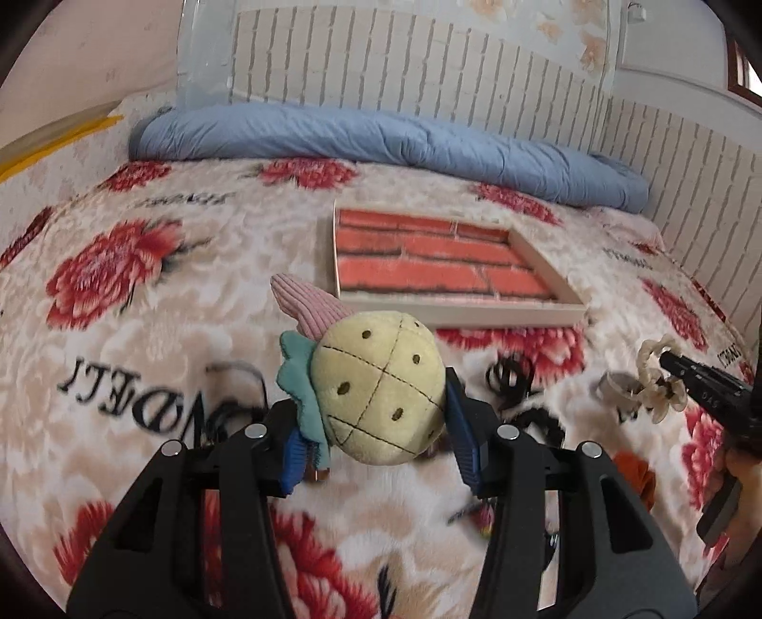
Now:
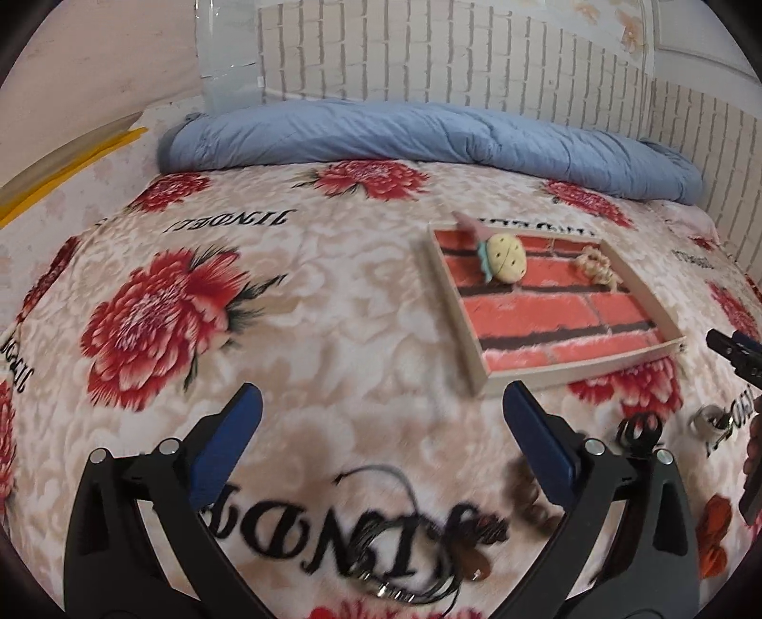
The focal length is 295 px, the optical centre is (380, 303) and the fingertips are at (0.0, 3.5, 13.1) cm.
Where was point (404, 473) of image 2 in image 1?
[262, 373]
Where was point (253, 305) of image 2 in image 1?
[183, 257]
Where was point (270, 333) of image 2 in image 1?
[191, 274]
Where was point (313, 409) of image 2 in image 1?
[207, 324]
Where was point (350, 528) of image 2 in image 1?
[210, 410]
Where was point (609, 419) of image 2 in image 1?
[480, 364]
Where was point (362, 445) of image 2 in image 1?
[235, 351]
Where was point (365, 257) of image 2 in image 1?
[279, 227]
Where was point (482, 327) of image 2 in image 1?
[359, 277]
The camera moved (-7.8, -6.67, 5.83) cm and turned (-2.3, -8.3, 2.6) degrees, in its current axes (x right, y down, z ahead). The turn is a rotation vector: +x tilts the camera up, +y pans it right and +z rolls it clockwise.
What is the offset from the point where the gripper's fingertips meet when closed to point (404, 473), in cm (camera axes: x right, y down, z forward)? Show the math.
Match in image 1: (262, 373)
Lens distortion: too large to triangulate
Depth by eye ~ 18.2 cm
Right of the camera ~ 1.7 cm
Down from the camera ~ 12.0 cm
Offset = (right, down, depth) - fingertips = (1.7, 12.0, 18.2) - (0.0, 3.5, 13.1) = (1.7, 8.5, 5.1) cm
Between the fingers? no
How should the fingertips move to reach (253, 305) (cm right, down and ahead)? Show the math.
Match in image 1: (183, 257)
Lens distortion: too large to triangulate
Depth by eye ~ 29.8 cm
Right of the camera ~ -13.8 cm
Down from the camera ~ 0.3 cm
Offset = (right, down, depth) - fingertips = (-13.8, 0.3, 29.8) - (0.0, 3.5, 13.1) = (-13.8, -3.2, 16.7) cm
Between the fingers? no
